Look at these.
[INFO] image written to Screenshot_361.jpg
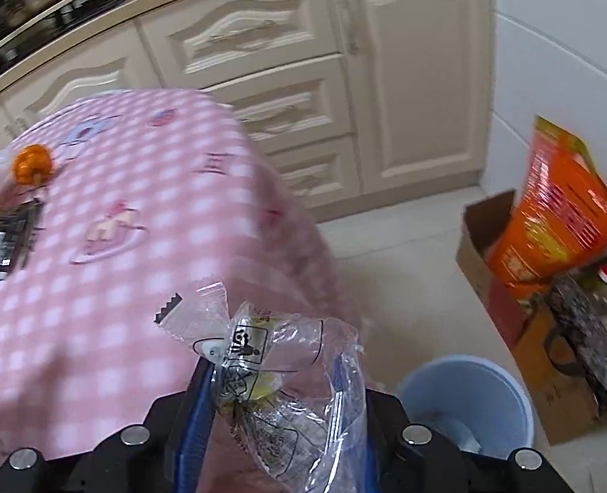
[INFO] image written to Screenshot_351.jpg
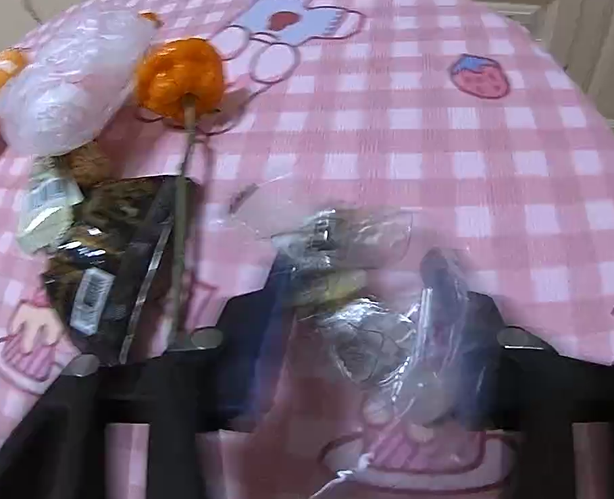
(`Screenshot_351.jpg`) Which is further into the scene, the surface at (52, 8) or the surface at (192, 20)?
The surface at (52, 8) is farther.
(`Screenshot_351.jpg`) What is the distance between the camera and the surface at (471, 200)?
It's about 0.137 m away.
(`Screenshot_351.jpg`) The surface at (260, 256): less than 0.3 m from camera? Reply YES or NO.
YES
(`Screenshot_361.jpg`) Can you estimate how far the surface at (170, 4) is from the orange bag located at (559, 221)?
Approximately 0.917 m.
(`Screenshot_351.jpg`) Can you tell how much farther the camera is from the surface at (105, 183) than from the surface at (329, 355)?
The surface at (105, 183) sits 0.041 m further back.
